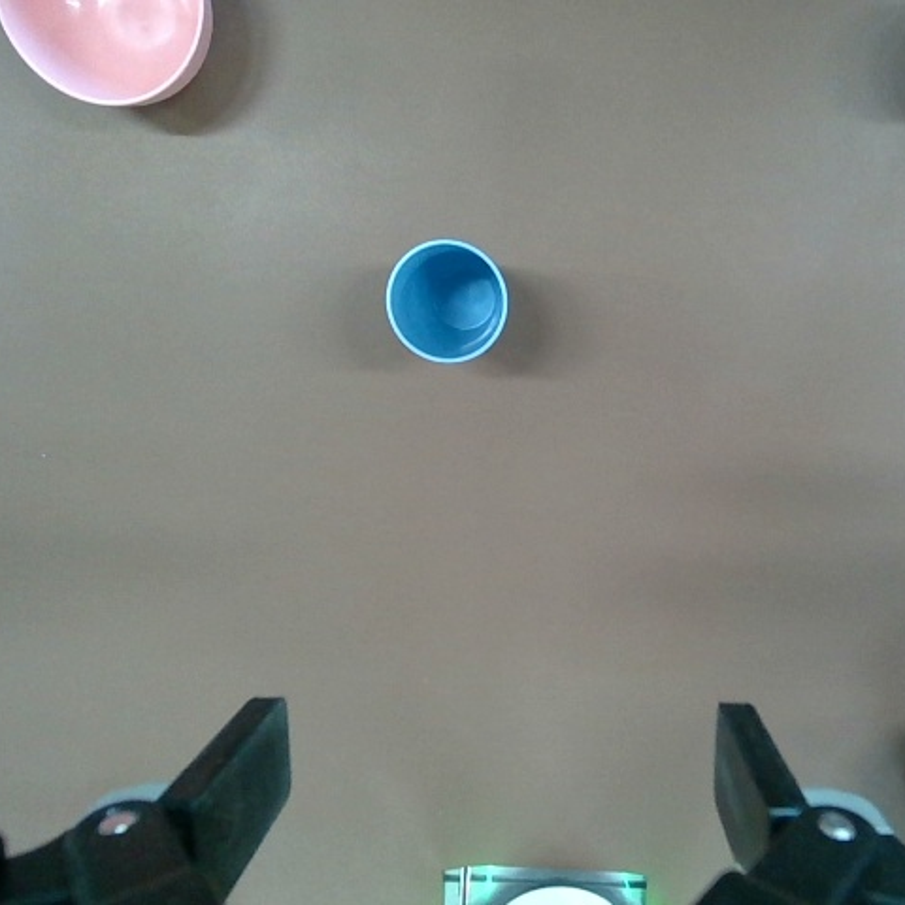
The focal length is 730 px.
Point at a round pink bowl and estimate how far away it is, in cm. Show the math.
Pixel: (106, 51)
Endpoints: (19, 52), (204, 52)
Span in the image = 204 - 19 = 185 px
True span ≈ 12.2 cm
Depth = focal length × true span / span in the image = 730 × 12.2 / 185 = 48.1 cm
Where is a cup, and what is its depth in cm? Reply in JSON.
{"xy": [445, 293], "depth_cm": 56.7}
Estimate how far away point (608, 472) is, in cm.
60.8
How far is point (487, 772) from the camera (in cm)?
67.5
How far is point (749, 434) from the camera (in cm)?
60.2
